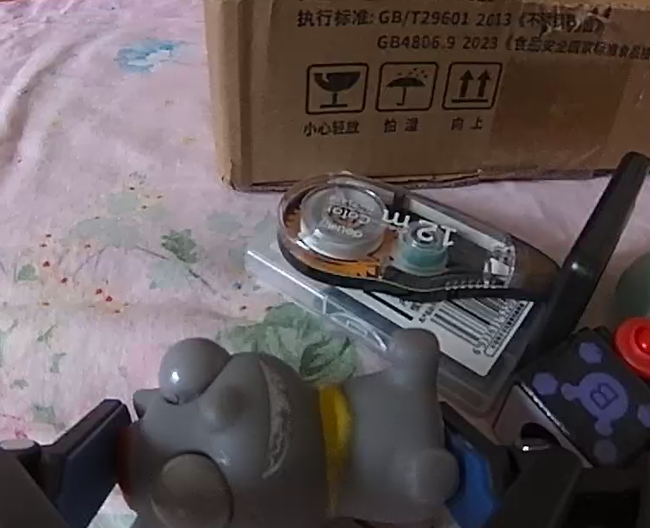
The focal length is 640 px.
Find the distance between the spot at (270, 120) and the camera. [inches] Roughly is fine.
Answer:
8 in, roughly.
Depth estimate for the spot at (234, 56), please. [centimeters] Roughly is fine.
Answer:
Maybe 19 cm.
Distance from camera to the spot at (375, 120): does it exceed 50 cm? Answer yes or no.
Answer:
No
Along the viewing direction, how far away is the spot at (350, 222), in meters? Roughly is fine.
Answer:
Around 0.19 m.
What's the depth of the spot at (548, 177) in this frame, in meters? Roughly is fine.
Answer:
Its depth is about 0.25 m.
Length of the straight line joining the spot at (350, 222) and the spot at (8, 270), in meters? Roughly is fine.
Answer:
Somewhere around 0.11 m.
